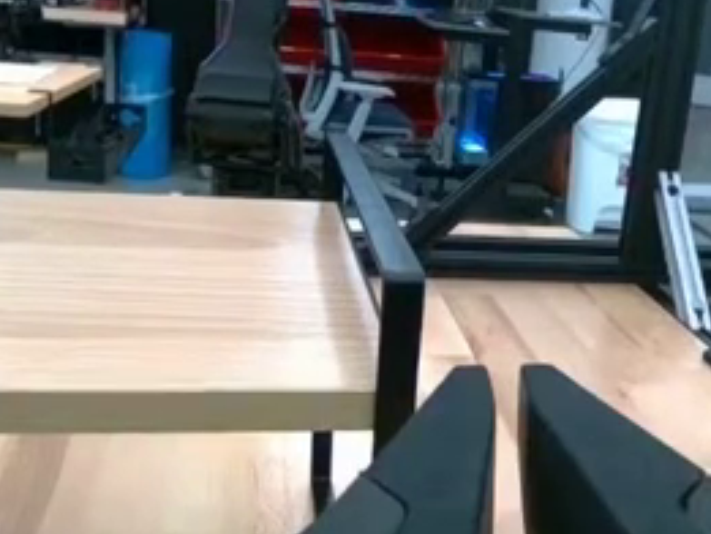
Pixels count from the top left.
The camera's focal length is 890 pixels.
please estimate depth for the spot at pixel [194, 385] approx. 23.1 centimetres
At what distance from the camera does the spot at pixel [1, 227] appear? approx. 34.8 centimetres
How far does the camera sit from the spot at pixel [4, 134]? approx. 221.8 centimetres
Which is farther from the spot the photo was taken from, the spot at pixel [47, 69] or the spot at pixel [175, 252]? the spot at pixel [47, 69]
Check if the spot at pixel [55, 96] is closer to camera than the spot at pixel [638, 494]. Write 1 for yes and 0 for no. 0
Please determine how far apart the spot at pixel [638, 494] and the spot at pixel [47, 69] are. approx. 241.8 centimetres
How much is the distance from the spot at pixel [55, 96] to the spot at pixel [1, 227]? approx. 169.7 centimetres
